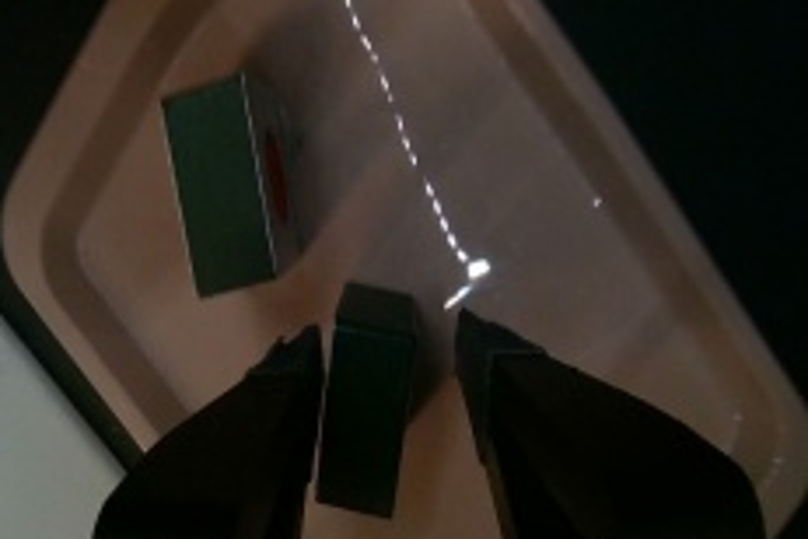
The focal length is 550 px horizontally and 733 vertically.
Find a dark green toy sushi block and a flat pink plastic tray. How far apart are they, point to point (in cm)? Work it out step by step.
Dark green toy sushi block: at (379, 397), depth ≈ 13.0 cm
Flat pink plastic tray: at (578, 187), depth ≈ 16.2 cm
Gap across the image ≈ 7.3 cm
Depth gap = 16.2 − 13.0 = 3.2 cm
Total distance = √(gap across the image² + depth gap²) = √(7.3² + 3.2²) = 8.0 cm
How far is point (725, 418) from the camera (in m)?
0.169
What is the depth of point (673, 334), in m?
0.167
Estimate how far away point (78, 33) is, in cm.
16.0
